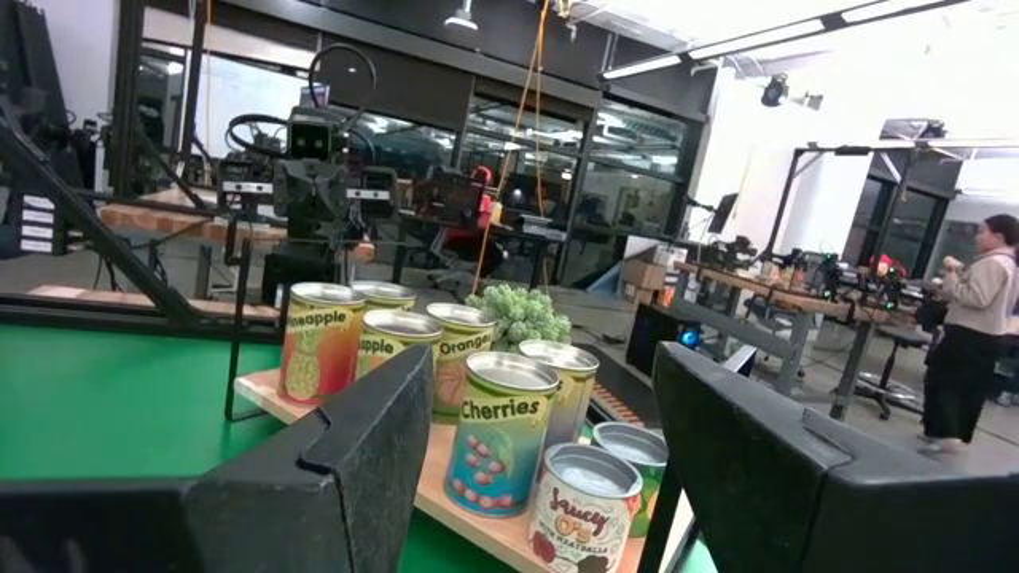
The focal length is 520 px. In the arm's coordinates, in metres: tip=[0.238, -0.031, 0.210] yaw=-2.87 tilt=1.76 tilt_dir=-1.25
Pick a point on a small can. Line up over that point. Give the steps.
Small can: at (327, 304)
Spot straight below the gripper: below the image
Error right in the image ≈ -0.149 m
Error up in the image ≈ 0.330 m
Image right, in the arm's axes = (cos(yaw), sin(yaw)) = (cos(-2.87), sin(-2.87)) = (-0.963, -0.268)
Image up, in the arm's axes = (-sin(yaw), cos(yaw)) = (0.268, -0.963)
Move = error right · image right + error up · image up = -0.149 · (-0.963, -0.268) + 0.330 · (0.268, -0.963) = (0.232, -0.278) m
Target = tip + move = (0.238, -0.031) + (0.232, -0.278) = (0.470, -0.309) m
Length of the move = √(0.232² + (-0.278)²) = 0.362 m
Lined up before the move (within 0.02 m)? 0.362 ≥ 0.02, so no
